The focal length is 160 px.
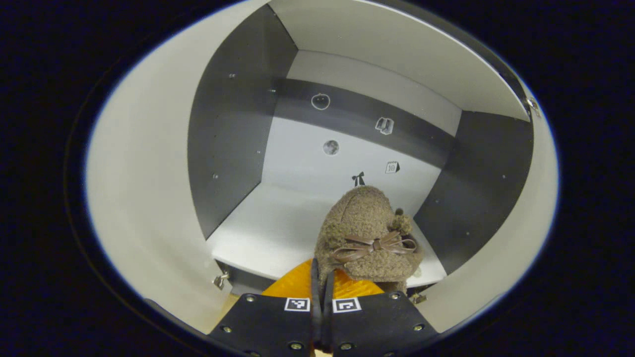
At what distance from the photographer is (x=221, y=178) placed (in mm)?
211

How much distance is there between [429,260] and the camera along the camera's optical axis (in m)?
0.269

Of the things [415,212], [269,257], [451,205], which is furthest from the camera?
[415,212]

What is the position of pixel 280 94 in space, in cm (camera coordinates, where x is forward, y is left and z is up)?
(30.9, 8.6, 22.2)

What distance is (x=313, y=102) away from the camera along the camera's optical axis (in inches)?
12.62

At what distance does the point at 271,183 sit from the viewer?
1.388 feet

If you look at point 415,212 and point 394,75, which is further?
point 415,212

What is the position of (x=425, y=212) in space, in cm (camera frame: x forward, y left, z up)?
(40.2, -33.5, -11.6)

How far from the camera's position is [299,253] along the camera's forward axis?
0.252m

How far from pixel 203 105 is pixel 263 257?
0.258 metres

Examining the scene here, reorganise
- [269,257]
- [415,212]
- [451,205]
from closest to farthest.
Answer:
[269,257], [451,205], [415,212]

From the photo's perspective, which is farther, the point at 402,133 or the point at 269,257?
the point at 402,133

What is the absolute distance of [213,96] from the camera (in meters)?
0.121

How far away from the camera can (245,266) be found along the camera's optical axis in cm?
19.4

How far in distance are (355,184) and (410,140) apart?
0.200 m

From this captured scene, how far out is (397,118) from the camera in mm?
322

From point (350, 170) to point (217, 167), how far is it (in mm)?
305

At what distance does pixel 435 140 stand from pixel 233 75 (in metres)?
0.472

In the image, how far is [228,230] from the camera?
24.9cm

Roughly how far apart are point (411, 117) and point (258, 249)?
0.465m

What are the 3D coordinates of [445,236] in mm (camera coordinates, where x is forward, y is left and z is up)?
(283, -328, -166)

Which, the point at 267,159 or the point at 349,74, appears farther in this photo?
the point at 267,159

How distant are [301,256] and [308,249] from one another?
0.023 metres
